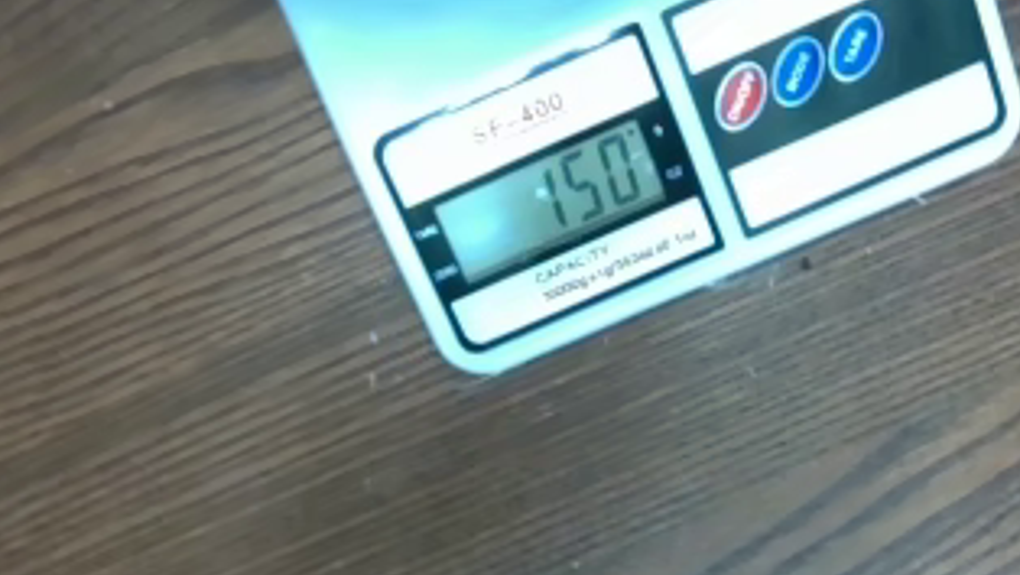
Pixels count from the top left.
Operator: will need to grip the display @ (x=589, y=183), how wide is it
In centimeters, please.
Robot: 2.1 cm wide.
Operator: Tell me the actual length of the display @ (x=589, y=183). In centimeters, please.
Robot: 5.2 cm end to end.
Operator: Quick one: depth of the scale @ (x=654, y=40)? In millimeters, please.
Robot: 244 mm from the camera.
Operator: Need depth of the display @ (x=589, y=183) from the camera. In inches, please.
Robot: Around 9.9 in.
